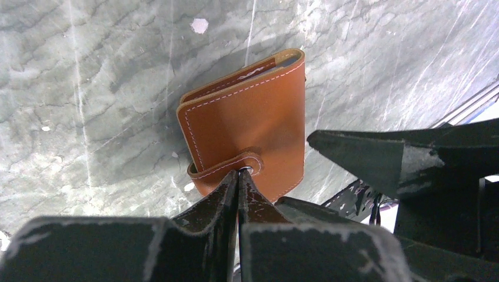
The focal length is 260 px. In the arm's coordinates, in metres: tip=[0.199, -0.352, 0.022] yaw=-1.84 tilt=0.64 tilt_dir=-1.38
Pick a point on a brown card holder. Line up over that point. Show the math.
Brown card holder: at (241, 114)
Going straight down, the gripper lands at: (223, 155)
Error right in the image ≈ 0.002 m
Error up in the image ≈ 0.037 m
Image right, in the arm's axes = (cos(yaw), sin(yaw)) = (cos(-1.84), sin(-1.84)) = (-0.266, -0.964)
Image up, in the arm's axes = (-sin(yaw), cos(yaw)) = (0.964, -0.266)
Move = error right × image right + error up × image up = 0.002 × (-0.266, -0.964) + 0.037 × (0.964, -0.266) = (0.035, -0.012) m
Target = tip + move = (0.199, -0.352) + (0.035, -0.012) = (0.234, -0.364) m
Distance to move = √(0.035² + (-0.012)²) = 0.037 m
Lined up before moving (within 0.02 m)? 0.037 ≥ 0.02, so no
